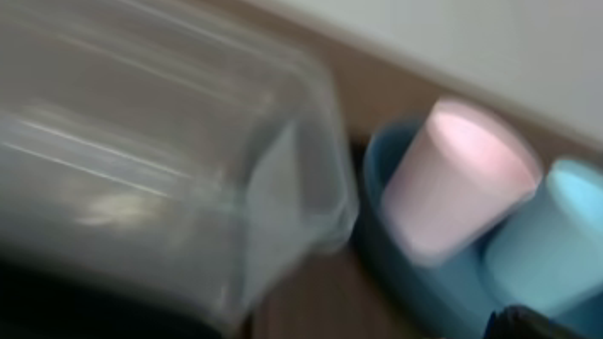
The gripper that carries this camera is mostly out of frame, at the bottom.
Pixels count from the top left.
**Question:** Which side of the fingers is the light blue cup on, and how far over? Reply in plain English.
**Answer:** I'd say 0.210 m right.

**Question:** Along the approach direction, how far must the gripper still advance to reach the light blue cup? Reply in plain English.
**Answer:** It's 0.196 m.

